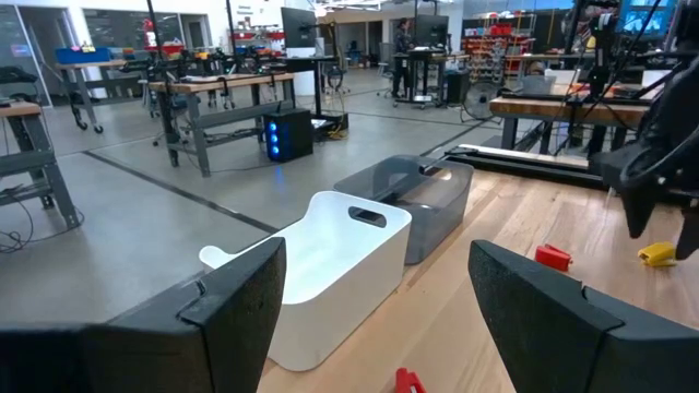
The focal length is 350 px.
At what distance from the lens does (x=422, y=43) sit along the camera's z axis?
5396 millimetres

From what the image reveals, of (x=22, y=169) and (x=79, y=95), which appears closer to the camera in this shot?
(x=22, y=169)

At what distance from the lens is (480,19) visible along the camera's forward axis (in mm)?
4832

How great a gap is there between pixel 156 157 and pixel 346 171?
90.65 inches

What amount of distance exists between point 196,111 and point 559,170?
310.6 cm

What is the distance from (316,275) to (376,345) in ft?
0.415

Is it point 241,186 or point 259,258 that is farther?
point 241,186

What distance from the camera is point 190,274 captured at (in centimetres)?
192.4

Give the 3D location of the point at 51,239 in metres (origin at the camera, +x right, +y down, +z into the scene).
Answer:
(-2.003, 0.267, 2.334)

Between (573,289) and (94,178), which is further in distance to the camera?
(94,178)

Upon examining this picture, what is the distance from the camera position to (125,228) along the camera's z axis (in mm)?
2446

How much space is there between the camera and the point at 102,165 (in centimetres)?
383.1

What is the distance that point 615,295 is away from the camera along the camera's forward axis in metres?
0.376

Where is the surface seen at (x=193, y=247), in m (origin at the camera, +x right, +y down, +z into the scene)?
(-0.987, 0.298, 2.201)

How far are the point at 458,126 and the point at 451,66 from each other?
56.36 inches

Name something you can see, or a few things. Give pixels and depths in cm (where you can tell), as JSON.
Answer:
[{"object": "white bin", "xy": [327, 257], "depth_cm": 45.3}, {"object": "grey bin", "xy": [421, 197], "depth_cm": 63.1}, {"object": "red staple remover", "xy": [552, 259]}, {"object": "counter", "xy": [513, 236], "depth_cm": 49.8}]

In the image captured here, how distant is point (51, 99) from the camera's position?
5.600 meters

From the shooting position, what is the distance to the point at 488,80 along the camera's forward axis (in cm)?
494.4
